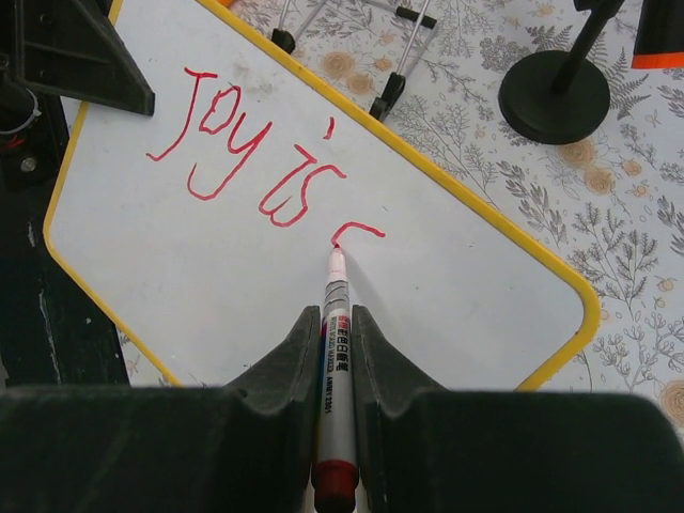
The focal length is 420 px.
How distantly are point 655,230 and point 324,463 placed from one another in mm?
465

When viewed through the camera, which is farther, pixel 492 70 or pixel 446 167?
pixel 492 70

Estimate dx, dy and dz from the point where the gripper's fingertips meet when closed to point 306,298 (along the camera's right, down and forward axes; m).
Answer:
(-0.018, 0.001, 0.073)

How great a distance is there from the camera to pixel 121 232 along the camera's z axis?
26.7 centimetres

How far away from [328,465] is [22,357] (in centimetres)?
48.8

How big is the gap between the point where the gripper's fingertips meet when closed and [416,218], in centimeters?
6.7

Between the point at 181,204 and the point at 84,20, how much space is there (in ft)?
0.365

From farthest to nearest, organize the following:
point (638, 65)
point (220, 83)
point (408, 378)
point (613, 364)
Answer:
1. point (613, 364)
2. point (638, 65)
3. point (220, 83)
4. point (408, 378)

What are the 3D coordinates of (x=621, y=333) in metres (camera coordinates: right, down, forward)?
(0.261, 0.068, 0.388)

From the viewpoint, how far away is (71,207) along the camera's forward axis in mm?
281

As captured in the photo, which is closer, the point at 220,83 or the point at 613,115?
the point at 220,83

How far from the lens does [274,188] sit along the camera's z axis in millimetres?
216

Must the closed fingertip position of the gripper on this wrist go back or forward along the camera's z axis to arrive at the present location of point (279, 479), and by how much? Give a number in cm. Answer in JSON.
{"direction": "back", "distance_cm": 9.1}

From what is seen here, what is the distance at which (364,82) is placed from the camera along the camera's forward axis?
1.621ft

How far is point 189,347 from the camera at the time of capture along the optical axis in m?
0.261

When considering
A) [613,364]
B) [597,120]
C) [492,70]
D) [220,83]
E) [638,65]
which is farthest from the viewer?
[492,70]

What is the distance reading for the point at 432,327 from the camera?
0.638 ft

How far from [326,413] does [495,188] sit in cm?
40.2

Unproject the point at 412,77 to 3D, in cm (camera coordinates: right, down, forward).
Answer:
(8.2, -21.6, 49.1)

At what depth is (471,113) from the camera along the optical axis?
1.541ft

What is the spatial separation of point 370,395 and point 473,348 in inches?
5.04

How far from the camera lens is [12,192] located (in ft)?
1.620

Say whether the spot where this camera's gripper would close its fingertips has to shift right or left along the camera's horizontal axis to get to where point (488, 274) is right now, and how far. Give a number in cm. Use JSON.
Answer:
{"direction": "right", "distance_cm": 6.5}

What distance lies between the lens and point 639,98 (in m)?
0.458

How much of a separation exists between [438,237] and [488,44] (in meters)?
0.416

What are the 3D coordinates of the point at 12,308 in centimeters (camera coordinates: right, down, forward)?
(-35.8, 5.1, 45.0)
